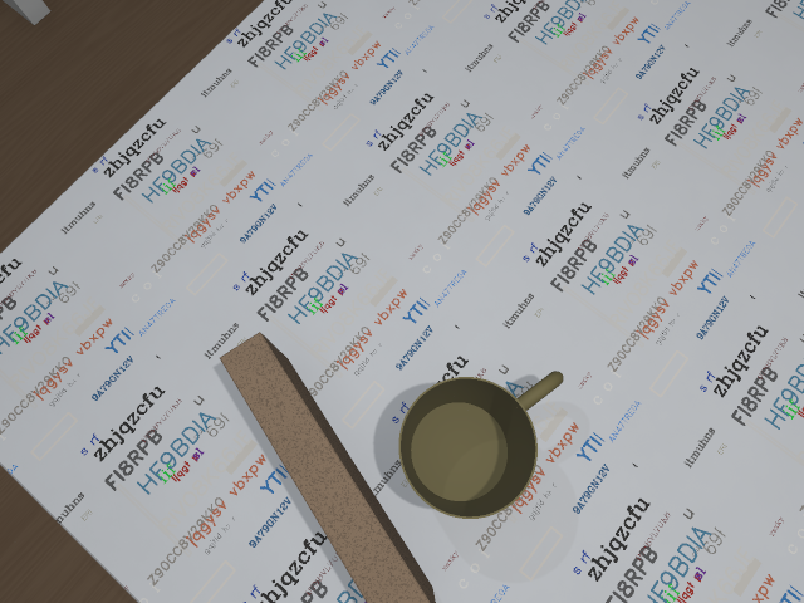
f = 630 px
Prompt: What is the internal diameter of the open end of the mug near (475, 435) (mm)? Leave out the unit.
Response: 82

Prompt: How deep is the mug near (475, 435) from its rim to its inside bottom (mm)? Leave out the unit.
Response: 74

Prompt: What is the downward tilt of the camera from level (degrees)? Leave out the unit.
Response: 74

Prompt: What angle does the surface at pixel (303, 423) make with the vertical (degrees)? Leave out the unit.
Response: 90

